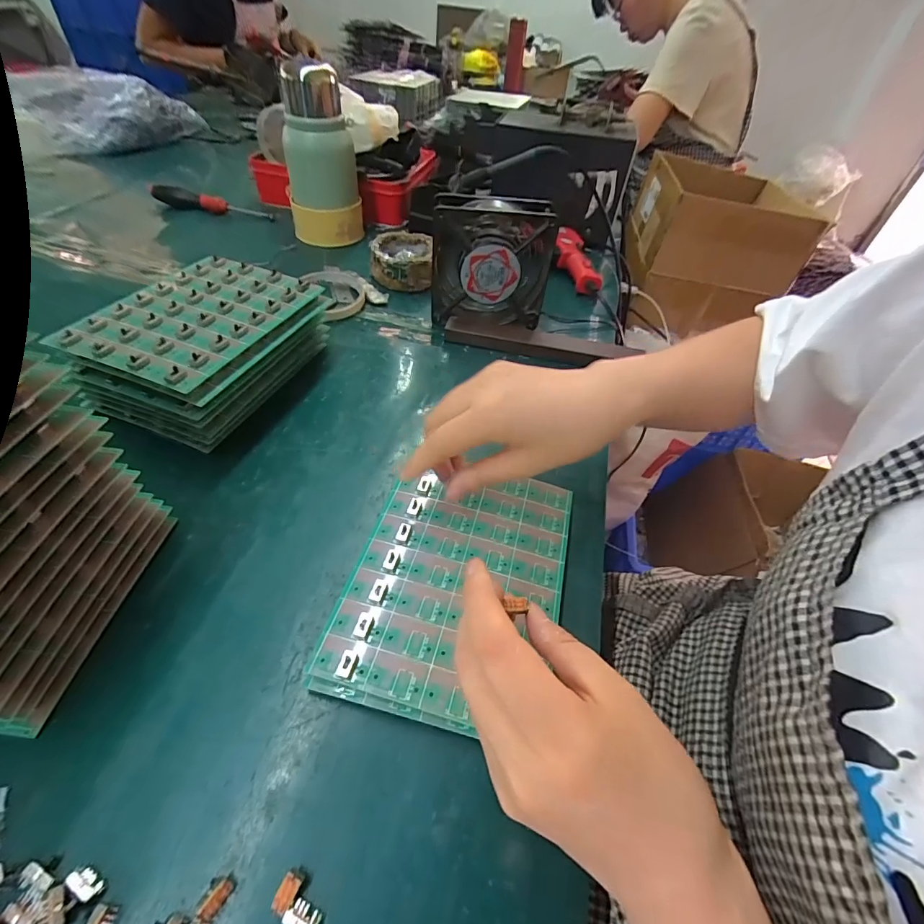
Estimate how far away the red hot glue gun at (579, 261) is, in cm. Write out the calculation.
Endpoints: (560, 227), (594, 294)
True span ~ 10.3 cm
Span in pixels = sqrt((594 - 560)**2 + (294 - 227)**2) = 75 px
Focal length ~ 430 px
Depth = focal length * true span / span in pixels = 430 * 10.3 / 75 = 59.1 cm
